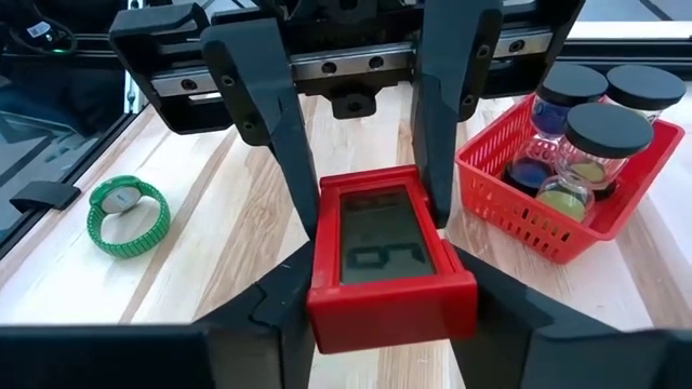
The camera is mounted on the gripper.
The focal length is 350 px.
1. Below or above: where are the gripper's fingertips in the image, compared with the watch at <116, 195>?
below
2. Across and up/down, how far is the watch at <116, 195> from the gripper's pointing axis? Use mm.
left 210; down 49
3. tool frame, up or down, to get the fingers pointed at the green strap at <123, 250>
down
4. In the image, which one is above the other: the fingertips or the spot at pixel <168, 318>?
the fingertips
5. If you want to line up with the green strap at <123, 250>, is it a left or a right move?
left
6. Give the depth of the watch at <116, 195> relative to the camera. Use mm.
302
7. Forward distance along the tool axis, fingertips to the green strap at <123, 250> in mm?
149
